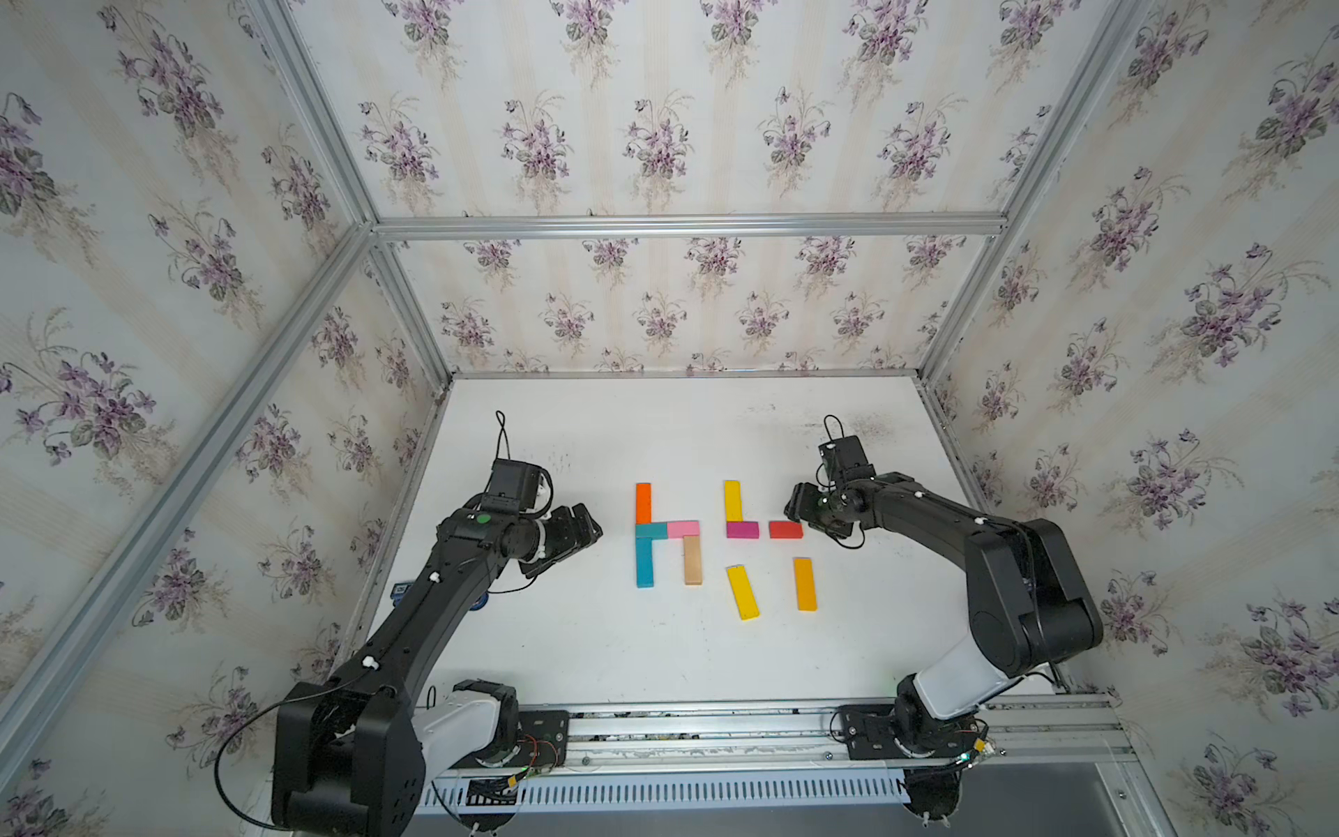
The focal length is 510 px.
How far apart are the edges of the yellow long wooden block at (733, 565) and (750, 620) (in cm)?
9.5
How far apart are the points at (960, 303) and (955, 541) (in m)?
0.76
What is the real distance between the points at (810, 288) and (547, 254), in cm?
56.3
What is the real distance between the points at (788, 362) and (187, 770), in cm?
122.1
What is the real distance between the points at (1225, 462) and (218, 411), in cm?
125.1
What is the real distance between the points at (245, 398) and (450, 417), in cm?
50.7
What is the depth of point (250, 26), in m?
0.69
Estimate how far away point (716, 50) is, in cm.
78.5
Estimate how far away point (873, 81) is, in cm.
81.8
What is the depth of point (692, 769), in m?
0.73
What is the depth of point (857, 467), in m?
0.76
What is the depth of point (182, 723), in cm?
60.3
